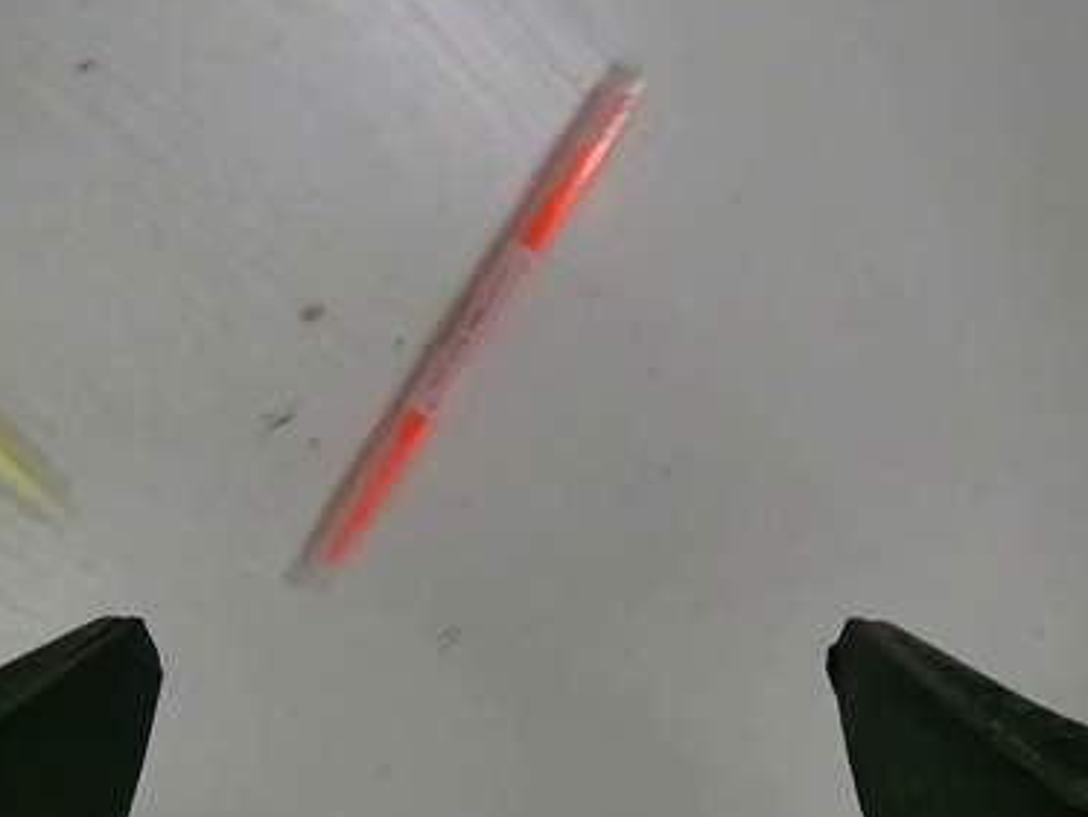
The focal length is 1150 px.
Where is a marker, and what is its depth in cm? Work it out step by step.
Location: (386, 456)
Edge pixels: (306, 582), (631, 70)
Span in the image = √((631 - 306)² + (582 - 70)²) = 606 px
True span ≈ 15.3 cm
Depth = focal length × true span / span in the image = 1150 × 15.3 / 606 = 29.0 cm
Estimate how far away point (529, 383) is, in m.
0.31
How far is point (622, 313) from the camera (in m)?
0.31
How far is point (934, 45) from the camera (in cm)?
33.4
